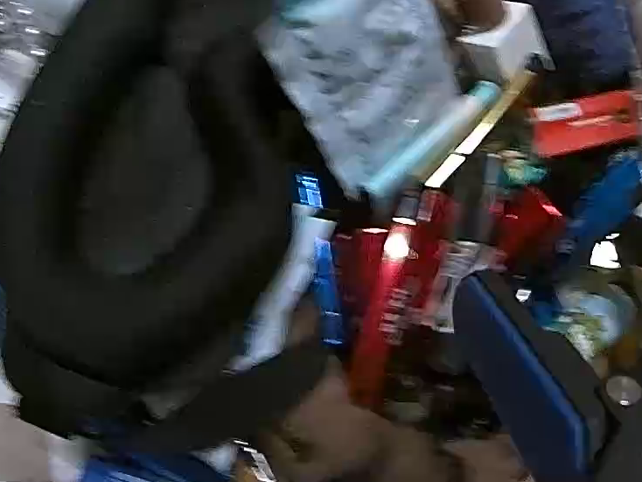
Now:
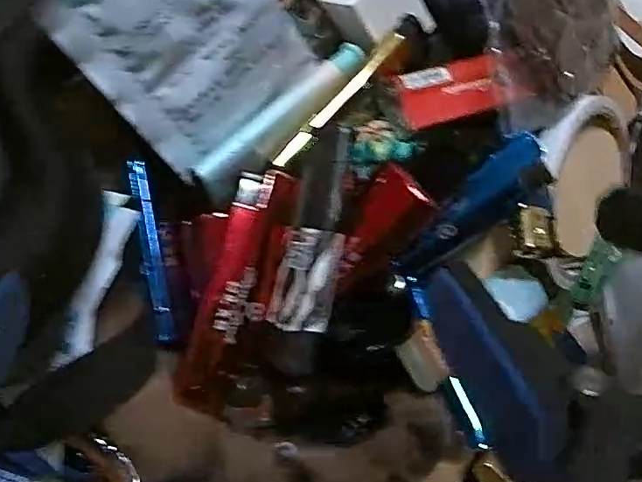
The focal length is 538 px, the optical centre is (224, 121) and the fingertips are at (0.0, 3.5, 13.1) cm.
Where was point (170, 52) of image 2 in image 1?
[360, 77]
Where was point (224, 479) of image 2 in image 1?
[392, 469]
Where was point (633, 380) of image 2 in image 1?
out of view
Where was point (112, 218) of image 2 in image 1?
[303, 227]
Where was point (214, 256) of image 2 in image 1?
[375, 266]
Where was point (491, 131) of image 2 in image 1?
[598, 162]
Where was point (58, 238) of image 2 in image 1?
[266, 243]
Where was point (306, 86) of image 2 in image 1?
[457, 115]
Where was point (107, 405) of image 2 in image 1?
[285, 405]
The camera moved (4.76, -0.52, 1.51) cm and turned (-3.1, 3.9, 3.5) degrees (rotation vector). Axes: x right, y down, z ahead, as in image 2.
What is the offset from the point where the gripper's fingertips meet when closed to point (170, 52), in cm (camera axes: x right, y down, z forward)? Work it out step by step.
In image 1: (360, 77)
Lens distortion: small
With the camera's turn undone = (360, 77) rotated by (3.1, -3.9, -3.5) degrees = (319, 41)
Parallax in x = 319 − 170 = 149 px
Pixels from centre = 319 − 224 = 95 px
Depth = (focal length × move right − pixels from centre × move ahead) ÷ parallax = (538 × 4.76 − 95 × 1.51) ÷ 149 = (2560.88 − 143.45) ÷ 149 = 2417.43 ÷ 149 = 16.2 cm
Right of the camera = (x − centre x) × depth ÷ focal length = (170 − 224) × 16.2 ÷ 538 = -1.6 cm
Down from the camera = (y − centre y) × depth ÷ focal length = (52 − 121) × 16.2 ÷ 538 = -2.1 cm
Offset = (right, down, depth) − fingertips = (-1.6, -2.1, 16.2) − (0.0, 3.5, 13.1) = (-1.6, -5.6, 3.1) cm
Between the fingers? no
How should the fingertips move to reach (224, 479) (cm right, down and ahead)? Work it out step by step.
In image 1: (392, 469)
Lens distortion: too large to triangulate
Depth by eye ≈ 12.6 cm
Right of the camera ≈ 0.0 cm
Down from the camera ≈ 10.0 cm
Offset = (right, down, depth) − fingertips = (0.0, 10.0, 12.6) − (0.0, 3.5, 13.1) = (0.0, 6.5, -0.5) cm
Between the fingers? no
